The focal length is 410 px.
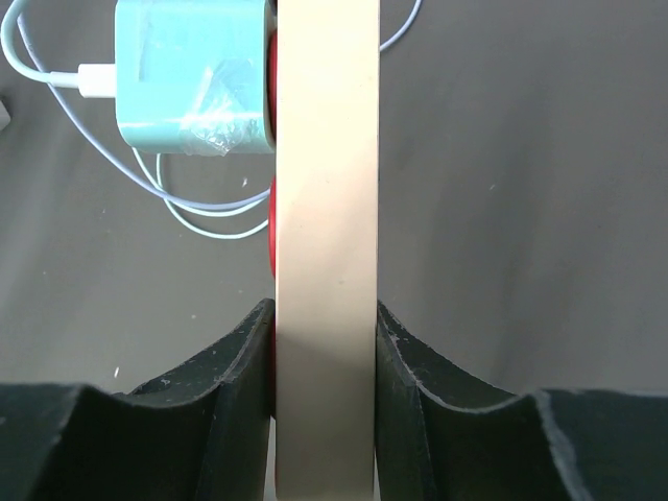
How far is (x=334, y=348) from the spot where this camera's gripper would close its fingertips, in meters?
0.038

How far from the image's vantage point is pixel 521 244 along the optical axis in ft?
0.713

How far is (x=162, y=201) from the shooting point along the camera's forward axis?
0.337 m

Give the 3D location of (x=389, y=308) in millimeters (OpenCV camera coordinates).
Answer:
(33, 32, 242)

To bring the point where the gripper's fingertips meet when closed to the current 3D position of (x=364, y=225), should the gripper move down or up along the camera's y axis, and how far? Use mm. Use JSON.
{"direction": "up", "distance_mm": 28}

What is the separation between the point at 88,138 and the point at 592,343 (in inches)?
17.33

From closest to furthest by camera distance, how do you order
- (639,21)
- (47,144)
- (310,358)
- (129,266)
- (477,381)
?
(477,381), (310,358), (639,21), (129,266), (47,144)

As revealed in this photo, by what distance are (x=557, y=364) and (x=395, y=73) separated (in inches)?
7.79

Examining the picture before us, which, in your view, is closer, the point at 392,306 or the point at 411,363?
the point at 411,363

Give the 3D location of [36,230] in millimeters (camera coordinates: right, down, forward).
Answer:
(-299, -24, 406)

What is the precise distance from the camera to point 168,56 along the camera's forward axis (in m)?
0.112

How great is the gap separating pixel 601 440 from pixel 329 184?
8.9 centimetres

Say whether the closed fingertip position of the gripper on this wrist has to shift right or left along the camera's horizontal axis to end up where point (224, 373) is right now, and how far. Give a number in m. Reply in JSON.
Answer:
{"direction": "left", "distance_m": 0.019}

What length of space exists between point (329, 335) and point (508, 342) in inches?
5.45

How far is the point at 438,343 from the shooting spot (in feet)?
0.743

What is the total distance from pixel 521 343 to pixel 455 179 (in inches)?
3.85

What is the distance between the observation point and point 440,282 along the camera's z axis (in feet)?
0.761

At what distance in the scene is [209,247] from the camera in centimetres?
30.8

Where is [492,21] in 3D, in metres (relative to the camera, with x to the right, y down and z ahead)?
(0.096, -0.141, 0.244)

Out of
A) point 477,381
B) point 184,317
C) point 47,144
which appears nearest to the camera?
point 477,381

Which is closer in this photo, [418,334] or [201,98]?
[201,98]

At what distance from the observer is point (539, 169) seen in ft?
0.721

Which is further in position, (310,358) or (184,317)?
(184,317)

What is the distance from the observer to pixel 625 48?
21.2 cm

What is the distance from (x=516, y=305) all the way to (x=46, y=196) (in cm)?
44.1

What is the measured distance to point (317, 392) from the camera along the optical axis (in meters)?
0.113

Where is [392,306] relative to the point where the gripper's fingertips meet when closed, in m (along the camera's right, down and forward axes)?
(0.039, 0.011, 0.092)
